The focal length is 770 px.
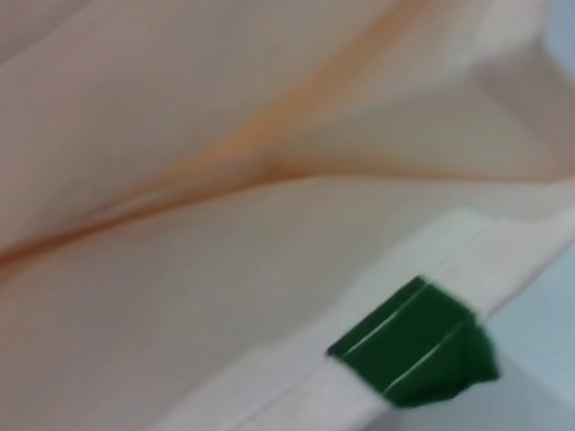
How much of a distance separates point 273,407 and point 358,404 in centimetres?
2.8

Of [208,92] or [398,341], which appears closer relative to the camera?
[398,341]

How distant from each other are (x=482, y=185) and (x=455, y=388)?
83 millimetres

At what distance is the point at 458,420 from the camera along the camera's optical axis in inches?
11.40

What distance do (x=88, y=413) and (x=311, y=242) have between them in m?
0.096

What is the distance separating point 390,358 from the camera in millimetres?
215

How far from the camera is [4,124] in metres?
0.233

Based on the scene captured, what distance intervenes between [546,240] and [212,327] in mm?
114

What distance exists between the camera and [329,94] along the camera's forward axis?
0.308 m

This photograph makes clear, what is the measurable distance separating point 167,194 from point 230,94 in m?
0.059

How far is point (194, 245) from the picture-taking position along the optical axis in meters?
0.306

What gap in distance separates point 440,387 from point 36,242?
179mm

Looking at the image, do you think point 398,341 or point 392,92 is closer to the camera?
point 398,341

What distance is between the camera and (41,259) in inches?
12.37

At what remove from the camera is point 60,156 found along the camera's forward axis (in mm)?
267

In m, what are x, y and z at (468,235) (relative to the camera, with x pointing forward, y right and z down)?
(0.243, 0.057, 0.006)

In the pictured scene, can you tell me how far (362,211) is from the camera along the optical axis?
0.931 feet

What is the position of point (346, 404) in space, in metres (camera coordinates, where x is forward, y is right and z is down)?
(0.212, 0.016, 0.052)

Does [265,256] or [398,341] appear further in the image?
[265,256]

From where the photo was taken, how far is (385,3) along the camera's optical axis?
277 mm

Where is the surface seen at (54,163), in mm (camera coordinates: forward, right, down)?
(269, -80, -18)
